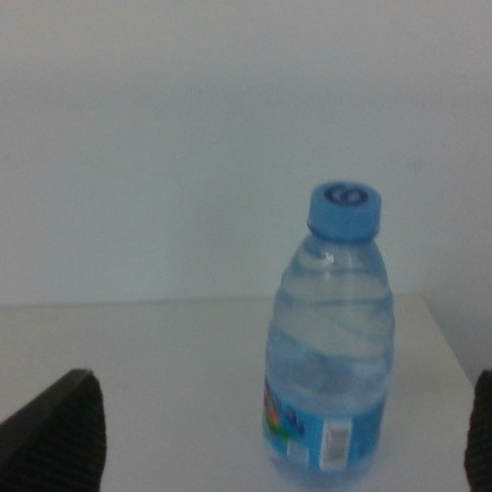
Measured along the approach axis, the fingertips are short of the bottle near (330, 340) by 15.6 cm.
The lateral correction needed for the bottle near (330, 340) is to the right.
